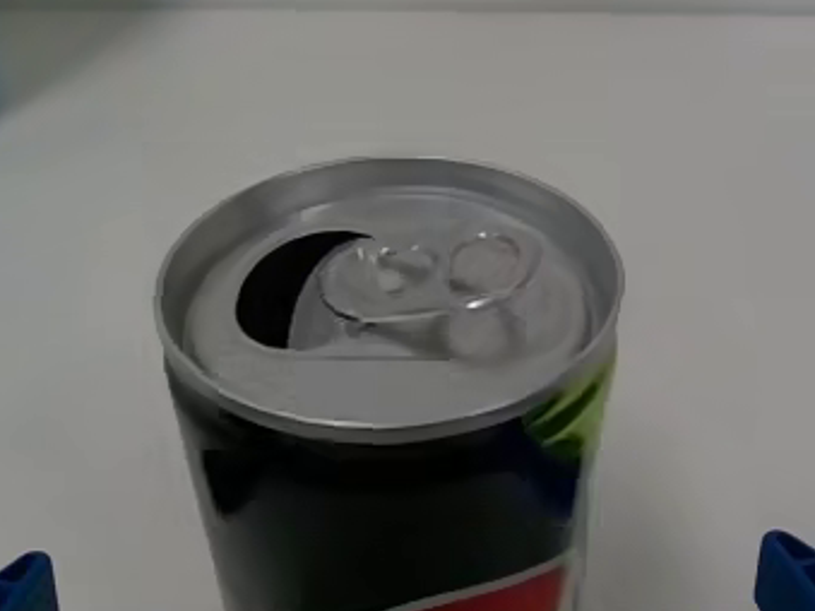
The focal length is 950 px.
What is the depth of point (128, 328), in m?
0.272
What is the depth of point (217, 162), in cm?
35.6
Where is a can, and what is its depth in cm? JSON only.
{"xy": [400, 513], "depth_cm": 9.3}
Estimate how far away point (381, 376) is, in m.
0.096
